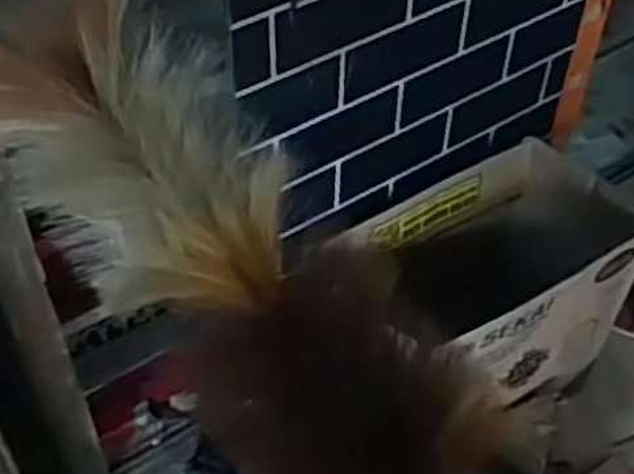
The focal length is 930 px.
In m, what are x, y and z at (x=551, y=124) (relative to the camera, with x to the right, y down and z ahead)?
(0.307, -0.147, 1.205)

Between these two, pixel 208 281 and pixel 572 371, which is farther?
pixel 572 371

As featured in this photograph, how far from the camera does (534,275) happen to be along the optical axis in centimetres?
113.8

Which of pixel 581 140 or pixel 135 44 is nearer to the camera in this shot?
pixel 135 44

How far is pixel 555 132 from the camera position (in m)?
1.242

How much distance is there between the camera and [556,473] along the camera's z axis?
1.041 metres

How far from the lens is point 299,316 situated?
1.589 ft

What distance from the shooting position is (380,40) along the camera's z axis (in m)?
0.887

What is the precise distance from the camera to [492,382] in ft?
3.341

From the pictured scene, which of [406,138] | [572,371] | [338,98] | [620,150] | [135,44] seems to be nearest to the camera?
[135,44]

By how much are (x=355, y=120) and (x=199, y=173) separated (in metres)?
0.523

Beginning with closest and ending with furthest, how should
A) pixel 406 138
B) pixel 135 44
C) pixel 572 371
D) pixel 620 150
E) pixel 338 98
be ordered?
pixel 135 44 → pixel 338 98 → pixel 406 138 → pixel 572 371 → pixel 620 150

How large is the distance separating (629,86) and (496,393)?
2.392 ft

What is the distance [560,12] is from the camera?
105.9 centimetres

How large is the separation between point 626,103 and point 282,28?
935 mm

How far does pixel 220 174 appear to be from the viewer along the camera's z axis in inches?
17.29

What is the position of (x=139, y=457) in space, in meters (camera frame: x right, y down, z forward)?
(-0.211, 0.263, 1.113)

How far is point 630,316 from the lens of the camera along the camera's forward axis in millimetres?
1322

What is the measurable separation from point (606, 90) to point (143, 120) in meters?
1.276

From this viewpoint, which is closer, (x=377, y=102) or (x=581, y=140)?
(x=377, y=102)

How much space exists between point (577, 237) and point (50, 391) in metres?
0.615

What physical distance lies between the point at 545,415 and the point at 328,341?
2.178 feet

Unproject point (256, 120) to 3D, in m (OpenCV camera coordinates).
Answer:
(-0.054, -0.104, 0.836)
